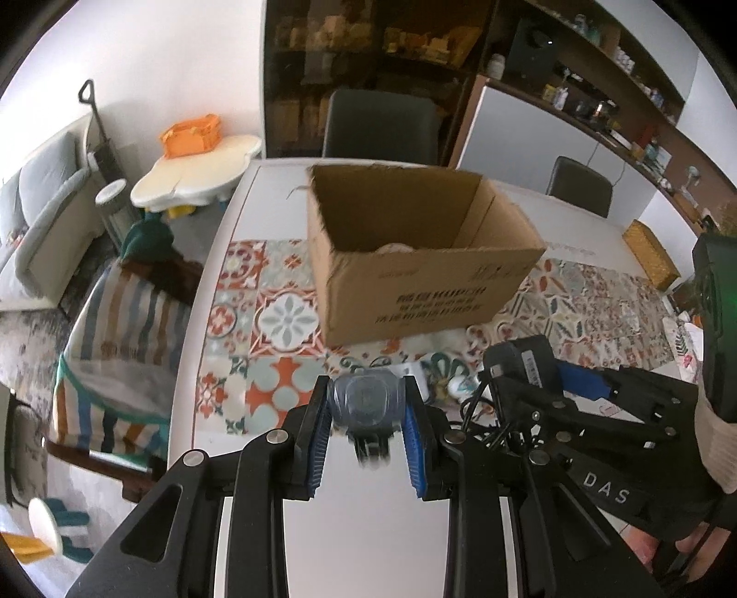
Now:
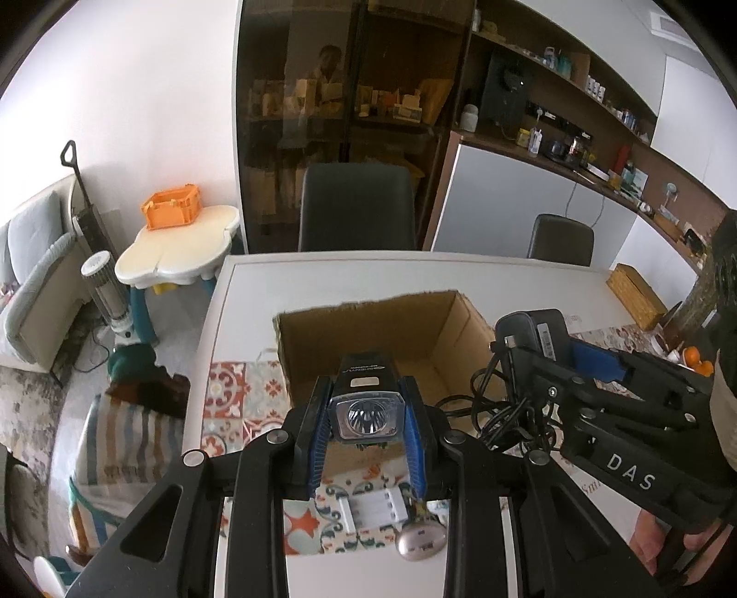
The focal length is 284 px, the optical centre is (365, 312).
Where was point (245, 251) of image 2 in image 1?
hidden
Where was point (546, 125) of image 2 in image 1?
[573, 86]
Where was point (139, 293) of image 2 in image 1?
[154, 216]
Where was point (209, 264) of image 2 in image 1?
[228, 184]
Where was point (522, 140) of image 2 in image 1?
[547, 95]
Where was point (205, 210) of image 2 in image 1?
[225, 139]
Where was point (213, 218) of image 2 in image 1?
[234, 145]
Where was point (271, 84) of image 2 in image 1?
[299, 20]
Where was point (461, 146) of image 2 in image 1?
[486, 88]
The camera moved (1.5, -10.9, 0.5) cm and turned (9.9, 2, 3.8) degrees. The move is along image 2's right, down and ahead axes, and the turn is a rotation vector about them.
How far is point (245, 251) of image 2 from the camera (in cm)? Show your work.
Match in image 1: hidden, so can't triangulate
Depth by eye ≈ 120.9 cm
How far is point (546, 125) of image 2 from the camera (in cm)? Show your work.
Match in image 1: (573, 86)
Lens distortion: too large to triangulate
Depth by eye ≈ 114.6 cm
